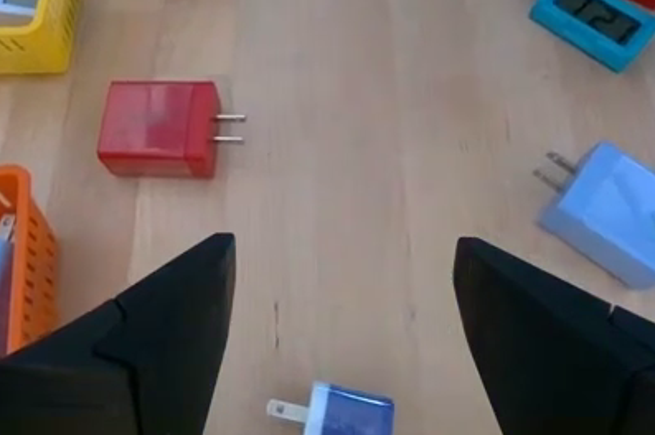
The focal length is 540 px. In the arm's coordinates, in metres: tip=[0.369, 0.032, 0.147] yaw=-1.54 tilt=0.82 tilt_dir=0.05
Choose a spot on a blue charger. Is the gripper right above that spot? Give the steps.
Blue charger: pixel (337, 420)
Going straight down, the gripper lands at: (325, 356)
Offset right in the image ≈ 0.003 m
Offset up in the image ≈ -0.027 m
Image right, in the arm's axes = (cos(yaw), sin(yaw)) = (cos(-1.54), sin(-1.54)) = (0.031, -1.000)
Image up, in the arm's axes = (-sin(yaw), cos(yaw)) = (1.000, 0.031)
Move = offset right * image right + offset up * image up = 0.003 * (0.031, -1.000) + (-0.027) * (1.000, 0.031) = (-0.027, -0.004) m
Goal = tip + move = (0.369, 0.032) + (-0.027, -0.004) = (0.342, 0.028) m
Length of the move = sqrt((-0.027)^2 + (-0.004)^2) = 0.027 m
Lined up (within 0.02 m)? 0.027 >= 0.02, so no
